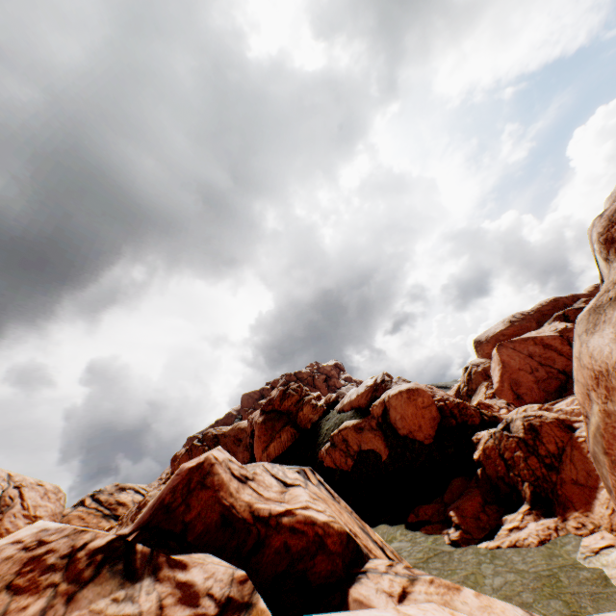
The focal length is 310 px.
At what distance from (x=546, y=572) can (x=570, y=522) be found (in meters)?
4.07

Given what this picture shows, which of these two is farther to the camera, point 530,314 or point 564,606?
point 530,314

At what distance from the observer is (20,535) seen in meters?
7.69

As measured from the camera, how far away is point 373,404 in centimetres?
3194

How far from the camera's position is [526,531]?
16172mm

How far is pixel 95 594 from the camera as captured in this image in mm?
6375

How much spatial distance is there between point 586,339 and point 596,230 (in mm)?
4329

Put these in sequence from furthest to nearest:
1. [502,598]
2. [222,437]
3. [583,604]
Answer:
[222,437] → [502,598] → [583,604]

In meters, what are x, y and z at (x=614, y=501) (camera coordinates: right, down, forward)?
(6.70, 4.24, 6.73)

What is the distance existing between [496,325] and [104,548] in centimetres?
7647

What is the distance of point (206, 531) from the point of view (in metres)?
9.42

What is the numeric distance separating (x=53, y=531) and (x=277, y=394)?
41.7m

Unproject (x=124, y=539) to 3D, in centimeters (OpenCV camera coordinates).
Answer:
(-440, 555, 739)

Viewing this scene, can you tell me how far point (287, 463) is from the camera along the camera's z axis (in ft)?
132

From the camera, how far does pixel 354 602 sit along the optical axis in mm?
8609

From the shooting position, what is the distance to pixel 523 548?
1539 centimetres

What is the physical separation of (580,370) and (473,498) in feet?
55.8

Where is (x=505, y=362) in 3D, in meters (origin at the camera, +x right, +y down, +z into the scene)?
(32.31, 8.88, 50.31)

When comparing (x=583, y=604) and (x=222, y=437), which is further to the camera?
(x=222, y=437)

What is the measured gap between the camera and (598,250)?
8.93 m

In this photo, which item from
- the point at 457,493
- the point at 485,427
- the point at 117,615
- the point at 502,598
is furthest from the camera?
the point at 485,427

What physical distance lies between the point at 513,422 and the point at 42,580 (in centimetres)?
2525

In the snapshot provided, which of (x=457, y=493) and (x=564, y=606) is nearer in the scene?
(x=564, y=606)
